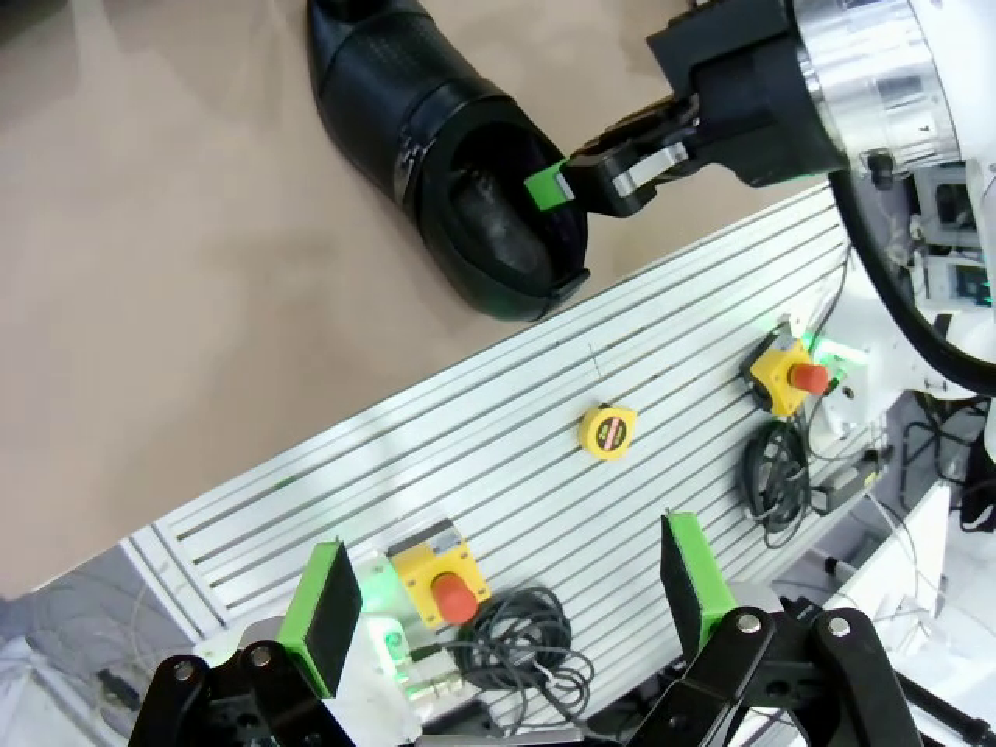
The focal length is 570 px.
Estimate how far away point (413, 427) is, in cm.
54.8
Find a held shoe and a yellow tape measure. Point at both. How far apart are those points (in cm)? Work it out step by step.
Held shoe: pixel (450, 170), depth: about 28.9 cm
Yellow tape measure: pixel (607, 431), depth: about 60.6 cm
Offset in the image plane: about 22.1 cm
Depth offset = 60.6 - 28.9 = 31.7 cm
Total distance = sqrt(offset in the image plane^2 + depth offset^2) = sqrt(22.1^2 + 31.7^2) = 38.6 cm
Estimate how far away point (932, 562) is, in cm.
91.1
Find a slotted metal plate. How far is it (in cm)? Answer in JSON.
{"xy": [623, 391], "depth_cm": 63.0}
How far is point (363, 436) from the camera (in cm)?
53.2
